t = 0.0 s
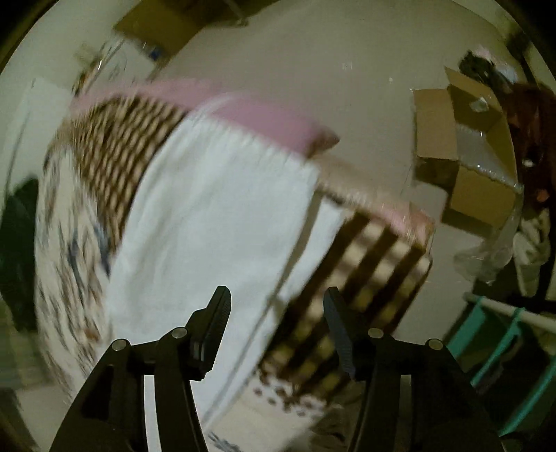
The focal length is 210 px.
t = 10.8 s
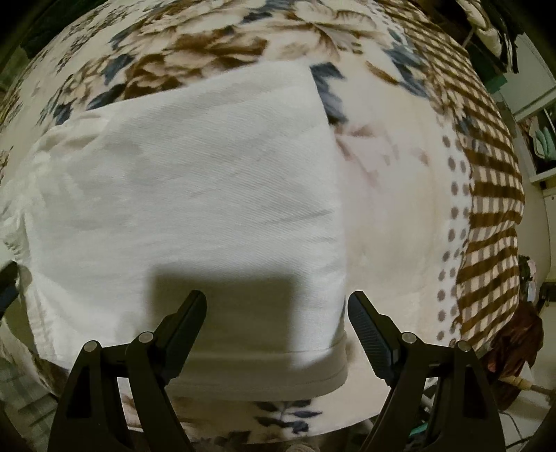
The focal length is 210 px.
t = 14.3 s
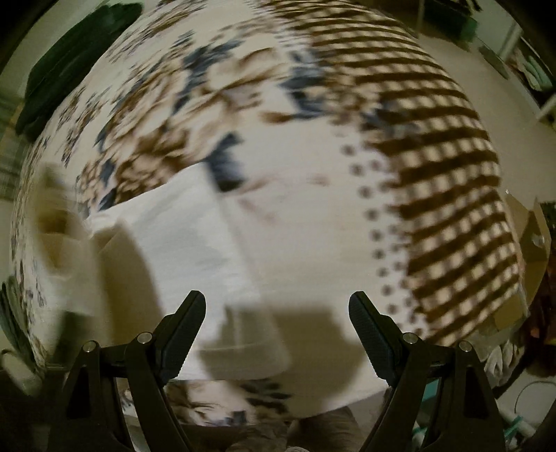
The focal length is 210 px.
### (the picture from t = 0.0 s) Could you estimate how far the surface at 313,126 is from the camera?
24.4 cm

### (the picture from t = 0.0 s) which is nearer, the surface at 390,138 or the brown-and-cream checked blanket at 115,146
the brown-and-cream checked blanket at 115,146

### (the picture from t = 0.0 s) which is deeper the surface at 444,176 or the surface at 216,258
the surface at 444,176

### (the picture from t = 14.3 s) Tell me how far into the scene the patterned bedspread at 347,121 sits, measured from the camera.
19.8 cm

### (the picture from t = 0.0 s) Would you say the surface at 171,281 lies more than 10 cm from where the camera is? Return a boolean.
true

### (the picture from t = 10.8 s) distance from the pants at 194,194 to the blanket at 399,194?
14.1 cm

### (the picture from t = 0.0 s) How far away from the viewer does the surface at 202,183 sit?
22.1 cm

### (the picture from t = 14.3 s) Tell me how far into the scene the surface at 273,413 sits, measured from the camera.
20.4 cm

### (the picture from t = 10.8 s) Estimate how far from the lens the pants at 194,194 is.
11.7 cm

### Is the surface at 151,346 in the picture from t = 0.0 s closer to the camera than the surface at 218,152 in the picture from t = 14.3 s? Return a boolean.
true

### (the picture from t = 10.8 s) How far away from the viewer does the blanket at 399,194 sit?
13.9 cm

